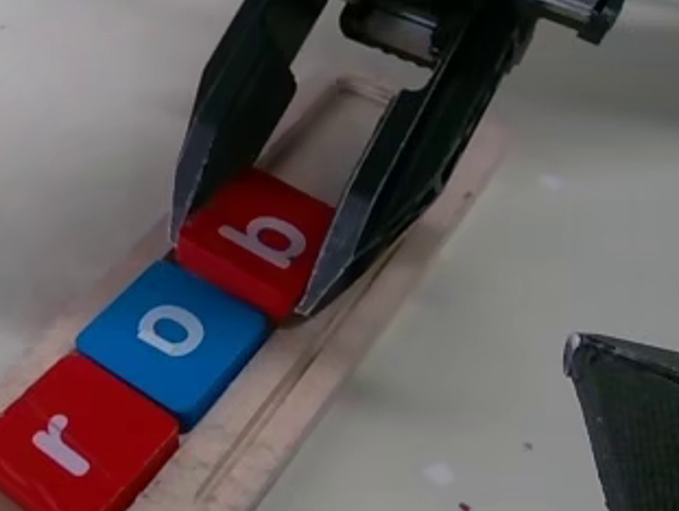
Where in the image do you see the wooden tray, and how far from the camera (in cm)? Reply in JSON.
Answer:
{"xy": [359, 350], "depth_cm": 18.5}

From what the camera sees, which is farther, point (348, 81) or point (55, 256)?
point (348, 81)

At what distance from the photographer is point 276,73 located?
0.202 meters

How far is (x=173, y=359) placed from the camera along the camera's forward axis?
6.75 inches

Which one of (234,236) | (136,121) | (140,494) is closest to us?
(140,494)

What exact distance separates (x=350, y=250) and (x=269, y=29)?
0.183 feet

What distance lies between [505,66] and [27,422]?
0.404ft

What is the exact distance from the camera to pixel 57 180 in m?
0.206

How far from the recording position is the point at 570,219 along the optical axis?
0.726ft

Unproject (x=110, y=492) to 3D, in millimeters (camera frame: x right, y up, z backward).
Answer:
(-42, -43, -150)

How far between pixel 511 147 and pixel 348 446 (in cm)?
10.3

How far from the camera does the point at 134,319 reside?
177mm

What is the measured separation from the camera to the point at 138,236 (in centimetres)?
19.7

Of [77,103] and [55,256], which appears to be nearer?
[55,256]

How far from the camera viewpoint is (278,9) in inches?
7.72

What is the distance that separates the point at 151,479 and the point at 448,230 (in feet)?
0.311

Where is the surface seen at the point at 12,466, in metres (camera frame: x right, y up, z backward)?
(-0.061, -0.039, -0.150)

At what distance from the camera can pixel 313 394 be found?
6.91 inches
